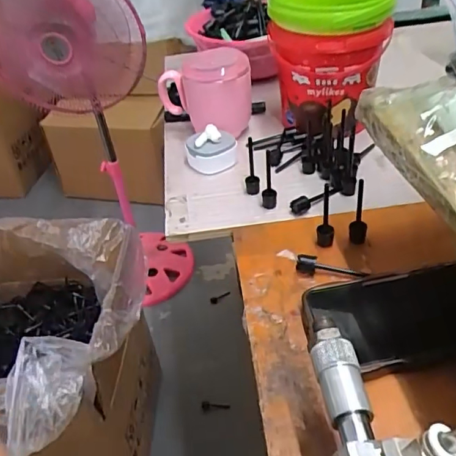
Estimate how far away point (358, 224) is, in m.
0.41
